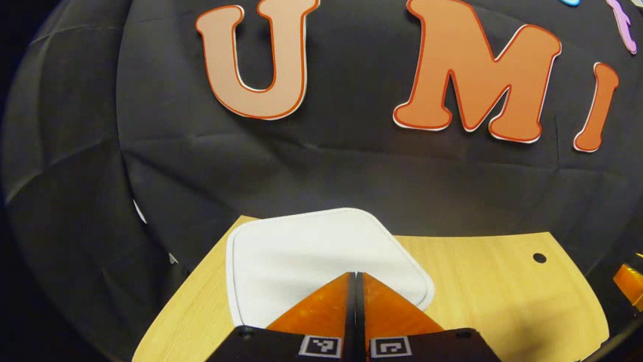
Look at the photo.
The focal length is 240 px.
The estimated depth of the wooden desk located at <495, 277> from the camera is 490 millimetres.
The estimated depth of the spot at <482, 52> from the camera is 312 millimetres.
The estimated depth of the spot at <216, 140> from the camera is 578 millimetres.
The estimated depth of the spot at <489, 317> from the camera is 376 millimetres.
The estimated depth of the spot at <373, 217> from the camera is 353 millimetres.
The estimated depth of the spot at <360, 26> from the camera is 343 millimetres.
